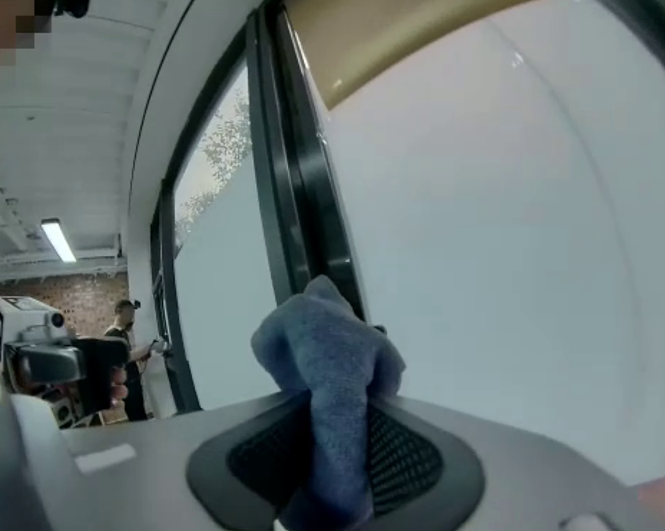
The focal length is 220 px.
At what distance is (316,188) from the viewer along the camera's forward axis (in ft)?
1.502

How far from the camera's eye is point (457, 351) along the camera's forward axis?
28.8 cm

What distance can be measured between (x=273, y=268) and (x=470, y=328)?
0.403 meters

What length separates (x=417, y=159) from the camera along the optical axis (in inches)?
13.11

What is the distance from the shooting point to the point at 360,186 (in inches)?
15.94

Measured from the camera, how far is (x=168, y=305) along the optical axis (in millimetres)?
1488

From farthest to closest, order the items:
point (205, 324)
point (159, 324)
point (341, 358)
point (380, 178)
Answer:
point (159, 324) → point (205, 324) → point (380, 178) → point (341, 358)

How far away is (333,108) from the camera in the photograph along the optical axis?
444 millimetres

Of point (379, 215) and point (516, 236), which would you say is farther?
point (379, 215)

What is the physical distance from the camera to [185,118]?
124.2 centimetres

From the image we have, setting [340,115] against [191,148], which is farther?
[191,148]

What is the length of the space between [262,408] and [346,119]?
515mm

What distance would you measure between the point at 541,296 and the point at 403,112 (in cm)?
37.5

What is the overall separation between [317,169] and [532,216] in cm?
40.4

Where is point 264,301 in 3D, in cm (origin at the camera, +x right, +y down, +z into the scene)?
(-21.5, 11.1, 65.7)

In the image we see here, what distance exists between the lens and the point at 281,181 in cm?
48.1

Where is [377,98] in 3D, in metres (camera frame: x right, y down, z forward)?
(0.087, -0.338, 0.375)

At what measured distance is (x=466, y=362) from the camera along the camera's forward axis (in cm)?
27.8

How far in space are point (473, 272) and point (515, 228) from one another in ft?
0.283

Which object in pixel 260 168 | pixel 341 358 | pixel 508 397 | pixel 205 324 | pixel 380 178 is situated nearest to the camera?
pixel 341 358

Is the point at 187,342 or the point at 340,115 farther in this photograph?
the point at 187,342

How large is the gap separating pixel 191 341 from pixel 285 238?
1358 millimetres

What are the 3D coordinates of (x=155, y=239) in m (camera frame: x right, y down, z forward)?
(-2.008, -0.331, 2.079)
